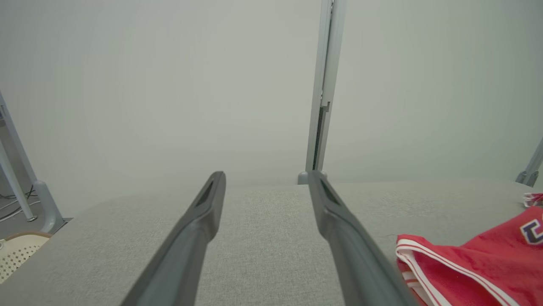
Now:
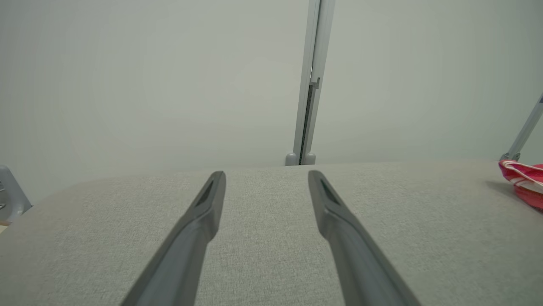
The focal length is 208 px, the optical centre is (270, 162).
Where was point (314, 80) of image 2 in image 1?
[325, 104]
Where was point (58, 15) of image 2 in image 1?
[100, 51]
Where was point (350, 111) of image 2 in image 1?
[359, 132]
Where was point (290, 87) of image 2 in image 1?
[302, 111]
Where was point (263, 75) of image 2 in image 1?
[277, 101]
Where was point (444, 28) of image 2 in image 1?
[449, 54]
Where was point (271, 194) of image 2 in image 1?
[284, 211]
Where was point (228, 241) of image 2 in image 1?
[246, 252]
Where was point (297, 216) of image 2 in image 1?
[308, 231]
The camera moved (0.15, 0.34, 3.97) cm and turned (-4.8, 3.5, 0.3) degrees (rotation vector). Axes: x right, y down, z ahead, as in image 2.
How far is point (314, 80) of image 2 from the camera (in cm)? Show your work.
In image 1: (325, 104)
Lens distortion: small
Corrected for the turn = (325, 104) rotated by (4.8, -3.5, -0.3) degrees = (313, 85)
Disparity in y = 85 − 80 = 5 px, too small to triangulate
Depth ≈ 65.9 cm
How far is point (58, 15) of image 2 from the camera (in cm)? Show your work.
In image 1: (100, 51)
Lens distortion: too large to triangulate
Depth ≈ 47.3 cm
